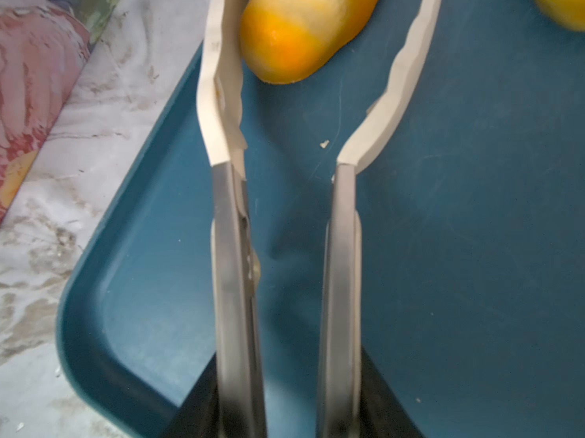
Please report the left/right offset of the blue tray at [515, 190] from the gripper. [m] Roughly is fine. 0.10 m right
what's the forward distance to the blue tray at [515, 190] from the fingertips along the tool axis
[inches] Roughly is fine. Around 2 in
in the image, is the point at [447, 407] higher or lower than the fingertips Lower
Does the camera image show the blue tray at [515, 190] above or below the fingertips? Above
